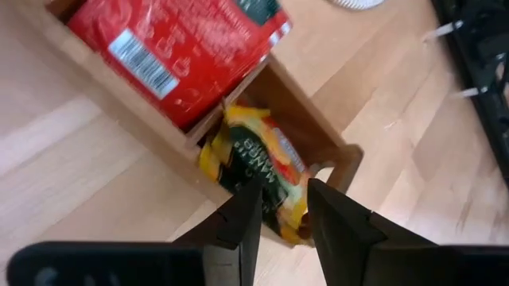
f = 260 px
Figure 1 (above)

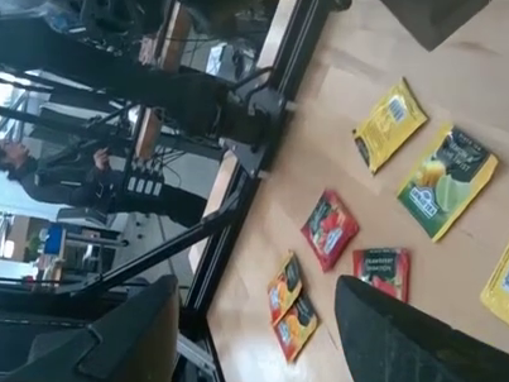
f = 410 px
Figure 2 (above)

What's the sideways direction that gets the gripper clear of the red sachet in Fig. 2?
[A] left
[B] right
[A] left
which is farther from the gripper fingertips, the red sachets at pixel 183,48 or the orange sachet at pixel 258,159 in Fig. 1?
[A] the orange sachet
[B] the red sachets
[B] the red sachets
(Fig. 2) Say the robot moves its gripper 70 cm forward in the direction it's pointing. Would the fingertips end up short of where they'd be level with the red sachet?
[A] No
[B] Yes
[A] No
